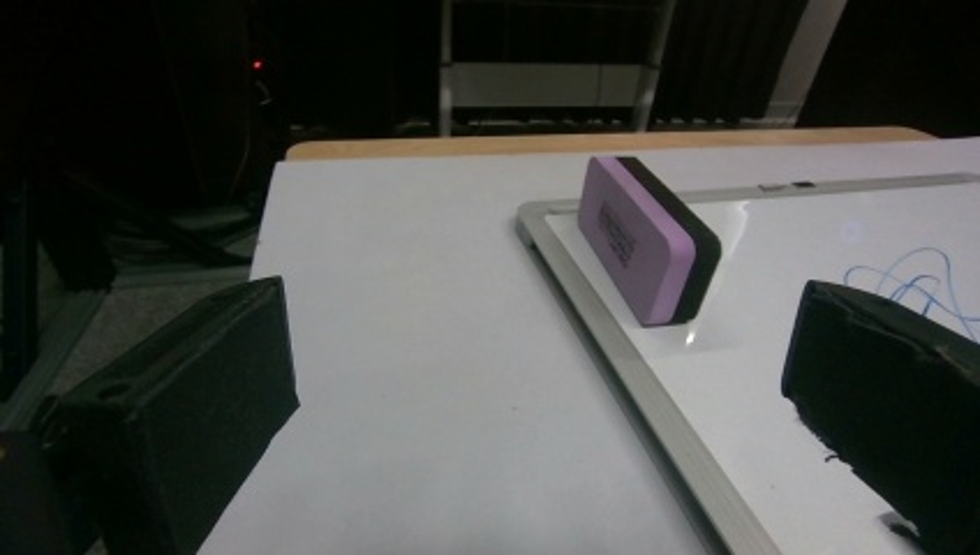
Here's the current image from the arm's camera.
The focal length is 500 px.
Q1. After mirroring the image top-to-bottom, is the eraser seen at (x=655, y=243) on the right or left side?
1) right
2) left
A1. 1

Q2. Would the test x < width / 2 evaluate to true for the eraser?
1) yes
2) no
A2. 2

